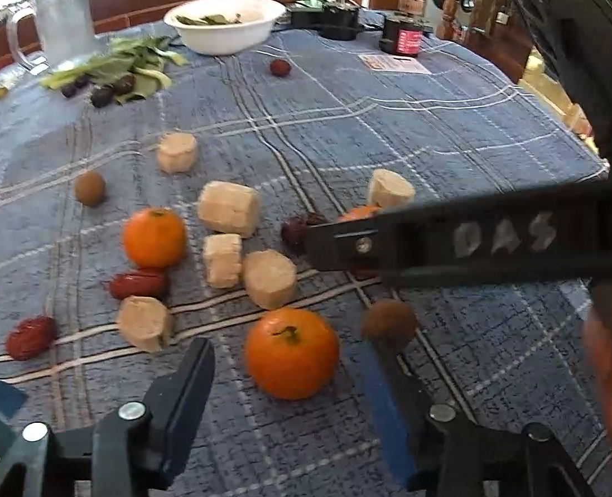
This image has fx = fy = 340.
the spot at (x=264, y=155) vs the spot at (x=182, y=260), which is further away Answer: spot at (x=264, y=155)
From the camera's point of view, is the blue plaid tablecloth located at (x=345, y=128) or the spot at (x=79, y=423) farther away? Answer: blue plaid tablecloth located at (x=345, y=128)
